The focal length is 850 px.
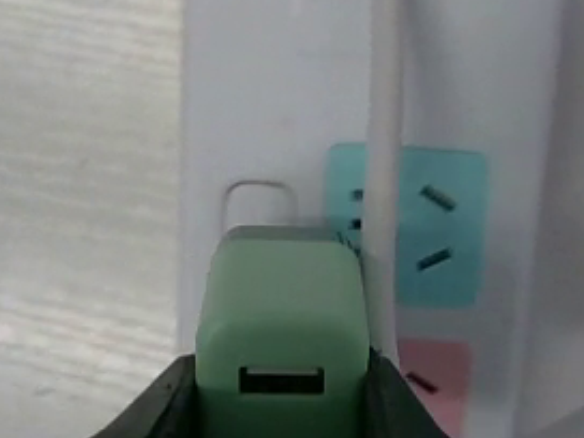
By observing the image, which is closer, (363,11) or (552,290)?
(363,11)

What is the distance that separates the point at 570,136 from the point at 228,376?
11.1cm

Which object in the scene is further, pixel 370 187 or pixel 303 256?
pixel 370 187

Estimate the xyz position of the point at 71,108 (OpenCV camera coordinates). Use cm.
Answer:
(-5.4, -2.7, 20.9)

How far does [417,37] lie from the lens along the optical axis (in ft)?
0.55

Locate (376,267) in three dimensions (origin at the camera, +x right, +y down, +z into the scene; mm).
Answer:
(17, 10, 167)

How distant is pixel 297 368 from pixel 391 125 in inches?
2.36

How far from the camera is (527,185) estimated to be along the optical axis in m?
0.17

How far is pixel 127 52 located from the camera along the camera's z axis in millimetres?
205

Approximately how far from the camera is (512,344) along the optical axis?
7.02 inches

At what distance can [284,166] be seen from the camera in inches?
6.96

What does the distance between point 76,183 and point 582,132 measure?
12.3 centimetres

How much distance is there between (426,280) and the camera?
17.6 cm

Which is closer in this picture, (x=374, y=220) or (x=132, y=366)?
(x=374, y=220)

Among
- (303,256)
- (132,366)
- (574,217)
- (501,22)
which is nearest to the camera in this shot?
(303,256)

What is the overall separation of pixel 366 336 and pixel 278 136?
0.198ft

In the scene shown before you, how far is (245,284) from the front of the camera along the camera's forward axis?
0.13 meters

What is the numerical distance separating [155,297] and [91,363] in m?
0.03

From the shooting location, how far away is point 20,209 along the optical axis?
0.707 ft

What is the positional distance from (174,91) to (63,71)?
0.03 meters

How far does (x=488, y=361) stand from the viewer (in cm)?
17.9

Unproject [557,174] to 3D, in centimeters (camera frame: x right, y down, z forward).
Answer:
(6.3, -1.0, 19.8)

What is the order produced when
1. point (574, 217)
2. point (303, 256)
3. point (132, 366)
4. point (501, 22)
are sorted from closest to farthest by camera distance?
point (303, 256), point (501, 22), point (574, 217), point (132, 366)
